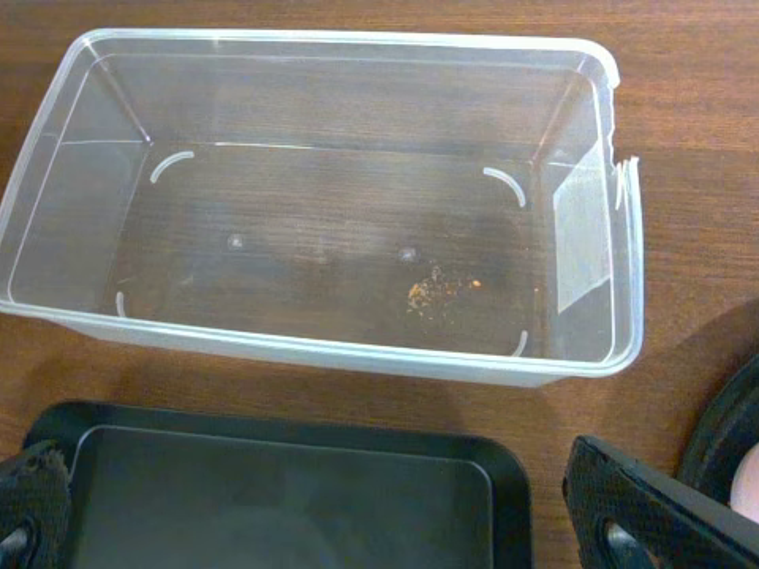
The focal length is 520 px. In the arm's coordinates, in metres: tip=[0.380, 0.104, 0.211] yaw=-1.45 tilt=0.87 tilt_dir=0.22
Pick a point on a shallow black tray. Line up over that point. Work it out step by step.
Shallow black tray: at (204, 490)
Where the gripper would land: (362, 493)
Offset right in the picture ≈ -0.094 m
Offset up in the picture ≈ 0.000 m
Picture right, in the arm's axes = (cos(yaw), sin(yaw)) = (cos(-1.45), sin(-1.45)) = (0.121, -0.993)
Picture up, in the arm's axes = (-sin(yaw), cos(yaw)) = (0.993, 0.121)
Move = offset right × picture right + offset up × picture up = -0.094 × (0.121, -0.993) + 0.000 × (0.993, 0.121) = (-0.011, 0.093) m
New position = tip + move = (0.380, 0.104) + (-0.011, 0.093) = (0.369, 0.197) m
Length of the move = √((-0.011)² + 0.093²) = 0.094 m
Lined up before the move (within 0.02 m)? 0.094 ≥ 0.02, so no
